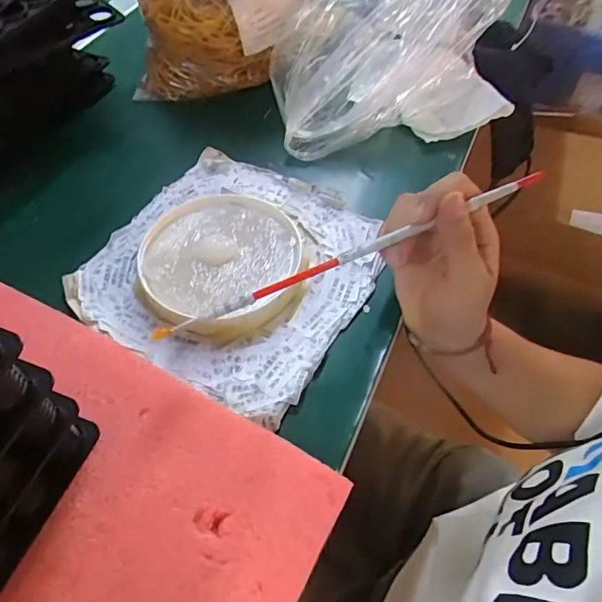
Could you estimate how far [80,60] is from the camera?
47.2 cm

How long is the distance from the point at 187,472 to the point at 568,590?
20.5 centimetres

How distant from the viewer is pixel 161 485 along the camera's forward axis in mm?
285

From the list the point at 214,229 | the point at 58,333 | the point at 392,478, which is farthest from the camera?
the point at 392,478

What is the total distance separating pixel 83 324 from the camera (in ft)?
1.159

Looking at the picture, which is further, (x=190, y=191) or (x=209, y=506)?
(x=190, y=191)

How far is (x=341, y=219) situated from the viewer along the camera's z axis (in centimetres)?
40.9

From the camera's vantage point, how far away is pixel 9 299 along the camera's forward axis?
1.169 feet

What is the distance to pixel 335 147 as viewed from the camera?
458 millimetres

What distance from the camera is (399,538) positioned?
1.794ft

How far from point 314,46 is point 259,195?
6.40 inches

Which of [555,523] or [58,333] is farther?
[58,333]

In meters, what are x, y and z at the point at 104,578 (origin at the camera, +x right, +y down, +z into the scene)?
(-0.100, 0.142, 0.257)

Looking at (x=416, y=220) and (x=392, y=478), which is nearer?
(x=416, y=220)

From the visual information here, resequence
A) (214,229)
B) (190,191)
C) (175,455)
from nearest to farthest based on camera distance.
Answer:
(175,455), (214,229), (190,191)

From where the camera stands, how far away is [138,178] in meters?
0.510

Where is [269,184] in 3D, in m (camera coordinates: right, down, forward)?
(-0.027, -0.100, 0.436)

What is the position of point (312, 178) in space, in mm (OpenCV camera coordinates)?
(10, -113, 464)

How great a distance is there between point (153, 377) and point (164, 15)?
33.5 cm

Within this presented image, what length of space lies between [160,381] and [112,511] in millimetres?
80

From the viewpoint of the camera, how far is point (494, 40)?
531 millimetres

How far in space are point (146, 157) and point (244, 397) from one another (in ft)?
1.005

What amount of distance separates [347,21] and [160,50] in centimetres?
18.1
